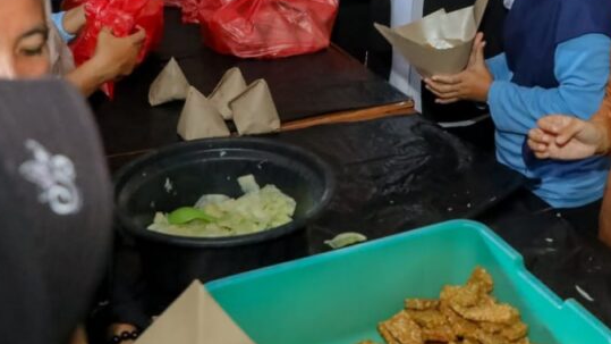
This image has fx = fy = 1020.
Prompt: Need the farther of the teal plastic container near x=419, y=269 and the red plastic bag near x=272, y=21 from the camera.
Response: The red plastic bag.

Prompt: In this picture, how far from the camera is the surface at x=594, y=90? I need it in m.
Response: Roughly 1.94 metres.

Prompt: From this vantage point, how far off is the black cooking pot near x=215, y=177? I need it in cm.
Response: Roughly 170 centimetres.

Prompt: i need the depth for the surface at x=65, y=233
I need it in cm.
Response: Roughly 79 centimetres.

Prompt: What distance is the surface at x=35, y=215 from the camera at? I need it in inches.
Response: Roughly 31 inches.

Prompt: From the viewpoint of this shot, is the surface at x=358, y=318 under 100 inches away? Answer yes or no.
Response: Yes.

